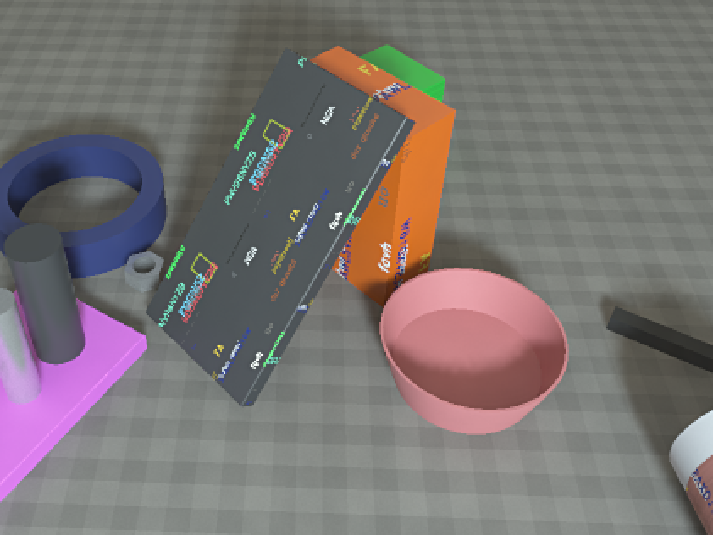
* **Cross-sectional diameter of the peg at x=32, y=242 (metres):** 0.025 metres
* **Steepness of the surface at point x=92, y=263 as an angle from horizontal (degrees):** 90°
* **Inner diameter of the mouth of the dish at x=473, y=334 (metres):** 0.084 metres
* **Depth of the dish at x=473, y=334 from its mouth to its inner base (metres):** 0.022 metres
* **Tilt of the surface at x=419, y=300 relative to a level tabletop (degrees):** 74°
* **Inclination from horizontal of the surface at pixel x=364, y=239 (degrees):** 90°
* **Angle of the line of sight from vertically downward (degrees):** 45°
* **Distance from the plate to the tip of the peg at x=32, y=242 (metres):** 0.070 metres
